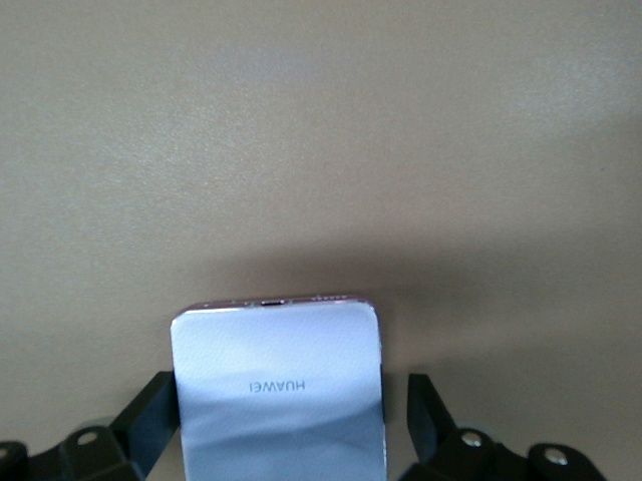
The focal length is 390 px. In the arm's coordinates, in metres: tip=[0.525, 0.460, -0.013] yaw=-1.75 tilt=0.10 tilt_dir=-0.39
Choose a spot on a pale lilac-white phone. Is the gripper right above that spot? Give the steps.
Pale lilac-white phone: at (278, 381)
Going straight down, the gripper lands at: (298, 383)
Error right in the picture ≈ -0.005 m
Error up in the picture ≈ 0.012 m
Picture right, in the arm's axes = (cos(yaw), sin(yaw)) = (cos(-1.75), sin(-1.75)) = (-0.178, -0.984)
Picture up, in the arm's axes = (-sin(yaw), cos(yaw)) = (0.984, -0.178)
Move = error right × picture right + error up × picture up = -0.005 × (-0.178, -0.984) + 0.012 × (0.984, -0.178) = (0.013, 0.003) m
Target = tip + move = (0.525, 0.460) + (0.013, 0.003) = (0.538, 0.463) m
Distance to move = √(0.013² + 0.003²) = 0.013 m
Lined up (within 0.02 m)? 0.013 < 0.02, so yes
